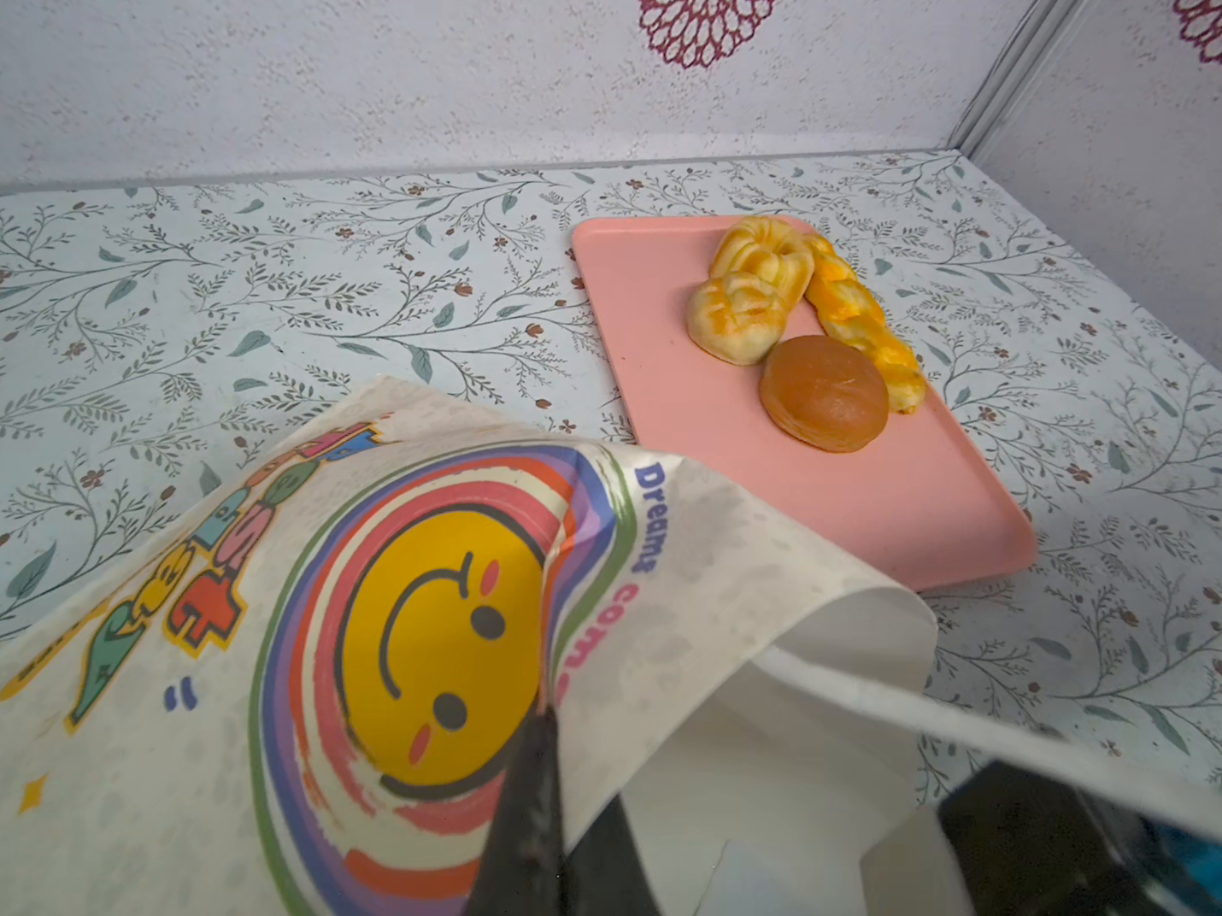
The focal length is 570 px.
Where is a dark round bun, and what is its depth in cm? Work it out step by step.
Position in the image: (824, 395)
Edge pixels: (804, 441), (846, 345)
Size in the image = √((846 - 804)² + (441 - 345)²) = 105 px
Actual size ≈ 8.0 cm
Depth = focal length × actual size / size in the image = 570 × 8.0 / 105 = 43.4 cm
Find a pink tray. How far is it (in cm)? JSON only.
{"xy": [909, 502], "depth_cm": 42.7}
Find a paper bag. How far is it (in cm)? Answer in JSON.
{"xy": [226, 751], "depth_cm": 12.7}
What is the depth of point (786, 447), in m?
0.445
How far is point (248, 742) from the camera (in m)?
0.123
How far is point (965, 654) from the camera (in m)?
0.365
